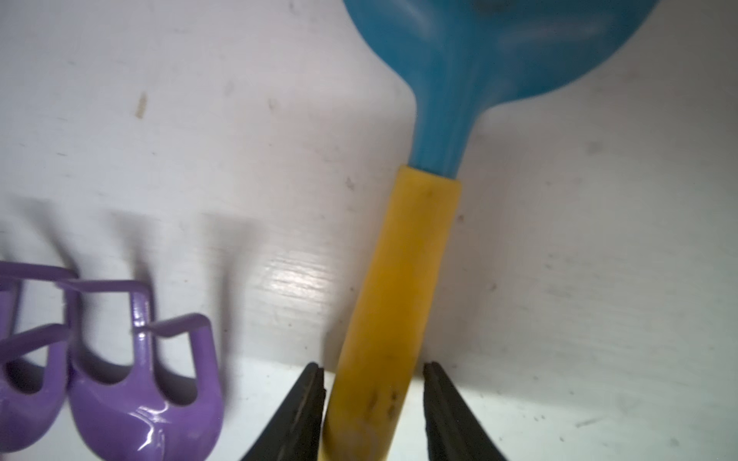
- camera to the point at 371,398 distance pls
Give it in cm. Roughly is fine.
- 8 cm.
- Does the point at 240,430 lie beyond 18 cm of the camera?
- No.
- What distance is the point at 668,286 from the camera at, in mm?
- 84 mm.
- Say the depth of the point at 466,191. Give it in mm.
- 81 mm.
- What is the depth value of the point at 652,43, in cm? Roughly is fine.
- 7 cm.
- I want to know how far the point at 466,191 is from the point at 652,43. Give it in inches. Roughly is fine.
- 2 in.
